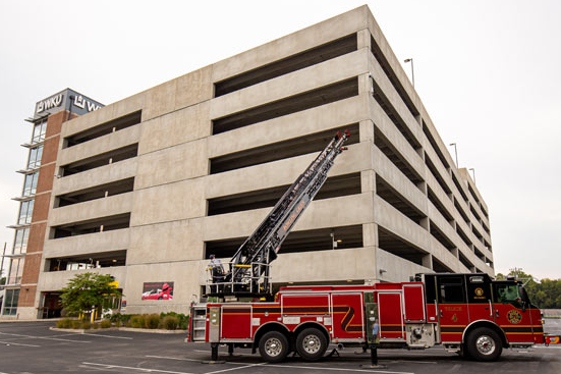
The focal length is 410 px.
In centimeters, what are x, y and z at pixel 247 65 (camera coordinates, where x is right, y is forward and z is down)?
(-261, 3327, -973)

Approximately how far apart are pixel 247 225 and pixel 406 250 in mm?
16051

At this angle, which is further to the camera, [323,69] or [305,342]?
[323,69]

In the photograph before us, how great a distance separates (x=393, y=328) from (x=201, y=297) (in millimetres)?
19694

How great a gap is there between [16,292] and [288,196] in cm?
4215

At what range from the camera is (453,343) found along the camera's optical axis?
44.4ft

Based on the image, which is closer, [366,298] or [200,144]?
[366,298]

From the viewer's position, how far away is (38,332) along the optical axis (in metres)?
26.6

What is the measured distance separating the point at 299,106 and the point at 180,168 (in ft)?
36.6

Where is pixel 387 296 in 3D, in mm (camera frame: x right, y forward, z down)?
(3580, 13803, 3646)

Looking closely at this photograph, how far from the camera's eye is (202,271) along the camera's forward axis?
30.7 meters

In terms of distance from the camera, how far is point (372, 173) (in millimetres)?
25657

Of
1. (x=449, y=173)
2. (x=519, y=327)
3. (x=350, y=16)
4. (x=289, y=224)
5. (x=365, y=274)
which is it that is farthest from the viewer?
(x=449, y=173)

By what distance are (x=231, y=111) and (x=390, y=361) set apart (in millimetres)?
23832

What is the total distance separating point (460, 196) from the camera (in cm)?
5930

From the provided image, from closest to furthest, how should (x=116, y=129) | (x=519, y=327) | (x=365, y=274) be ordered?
(x=519, y=327)
(x=365, y=274)
(x=116, y=129)

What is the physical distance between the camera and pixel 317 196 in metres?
32.1

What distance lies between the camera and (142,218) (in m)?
35.6

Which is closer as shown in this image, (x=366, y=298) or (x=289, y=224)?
(x=366, y=298)

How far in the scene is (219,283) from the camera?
15822mm

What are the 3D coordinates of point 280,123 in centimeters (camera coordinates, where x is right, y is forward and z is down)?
(0, 2997, -457)

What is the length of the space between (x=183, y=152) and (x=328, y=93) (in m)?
13.0

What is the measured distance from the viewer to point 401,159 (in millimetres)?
33211
